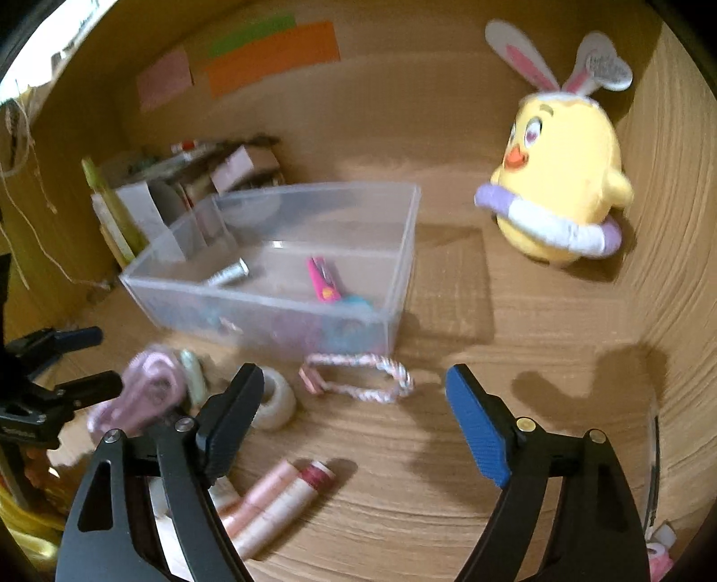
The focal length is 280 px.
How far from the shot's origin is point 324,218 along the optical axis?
284 mm

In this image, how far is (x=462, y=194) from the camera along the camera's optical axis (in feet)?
1.122

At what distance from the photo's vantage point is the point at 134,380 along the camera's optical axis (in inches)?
6.68

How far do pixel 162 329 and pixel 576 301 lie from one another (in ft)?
1.394

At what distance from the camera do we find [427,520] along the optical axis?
0.111 m

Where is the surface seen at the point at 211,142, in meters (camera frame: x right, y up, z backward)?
(-0.225, 0.245, -0.347)

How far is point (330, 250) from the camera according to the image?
30.3 cm

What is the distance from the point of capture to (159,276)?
0.240 metres

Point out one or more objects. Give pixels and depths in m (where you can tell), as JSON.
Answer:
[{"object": "white tape roll", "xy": [278, 399], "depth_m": 0.158}, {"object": "clear plastic bin", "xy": [403, 251]}, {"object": "pink tube", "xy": [264, 492], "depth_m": 0.122}]

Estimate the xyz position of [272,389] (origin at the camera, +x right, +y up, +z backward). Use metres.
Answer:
(-0.053, -0.061, -0.170)

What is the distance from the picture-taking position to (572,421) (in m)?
0.129

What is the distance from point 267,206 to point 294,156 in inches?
4.72

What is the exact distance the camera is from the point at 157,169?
0.291 metres

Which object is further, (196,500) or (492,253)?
(492,253)

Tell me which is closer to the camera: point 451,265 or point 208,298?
point 208,298

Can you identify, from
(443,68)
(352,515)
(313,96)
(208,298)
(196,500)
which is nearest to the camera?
(196,500)

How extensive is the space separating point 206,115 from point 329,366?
0.419 m

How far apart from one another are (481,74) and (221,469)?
15.62 inches
